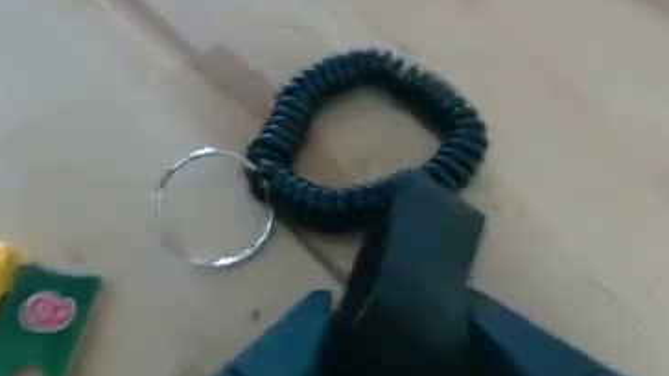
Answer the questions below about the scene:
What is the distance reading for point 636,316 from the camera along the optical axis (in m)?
0.121

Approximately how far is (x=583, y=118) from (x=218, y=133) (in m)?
0.089

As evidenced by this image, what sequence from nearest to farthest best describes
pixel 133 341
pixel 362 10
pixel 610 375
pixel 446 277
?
pixel 610 375 → pixel 446 277 → pixel 133 341 → pixel 362 10

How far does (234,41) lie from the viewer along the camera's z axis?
0.161m

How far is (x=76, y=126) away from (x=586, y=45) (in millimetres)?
132

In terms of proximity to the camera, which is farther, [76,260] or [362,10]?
[362,10]

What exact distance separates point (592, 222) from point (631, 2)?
75 millimetres

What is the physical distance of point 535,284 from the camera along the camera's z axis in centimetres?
12.5

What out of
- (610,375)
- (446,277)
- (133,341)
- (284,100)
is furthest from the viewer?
(284,100)

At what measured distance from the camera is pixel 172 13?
0.546ft

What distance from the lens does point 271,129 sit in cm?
14.0

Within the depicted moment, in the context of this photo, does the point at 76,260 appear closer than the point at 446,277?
No

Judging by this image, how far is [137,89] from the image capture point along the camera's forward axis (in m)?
0.153

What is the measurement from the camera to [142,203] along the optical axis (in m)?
0.136

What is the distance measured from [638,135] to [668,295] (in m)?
0.042

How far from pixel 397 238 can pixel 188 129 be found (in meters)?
0.072

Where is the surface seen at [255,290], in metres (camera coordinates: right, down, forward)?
(-0.016, 0.021, 0.124)

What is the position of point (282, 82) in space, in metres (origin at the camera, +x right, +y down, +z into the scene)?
(-0.013, -0.027, 0.154)

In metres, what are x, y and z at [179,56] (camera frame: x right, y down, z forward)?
(-0.040, -0.034, 0.158)

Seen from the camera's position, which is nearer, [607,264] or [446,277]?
[446,277]

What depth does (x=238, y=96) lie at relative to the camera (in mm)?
151

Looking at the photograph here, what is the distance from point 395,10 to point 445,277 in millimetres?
98

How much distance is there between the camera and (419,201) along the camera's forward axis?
0.100 meters
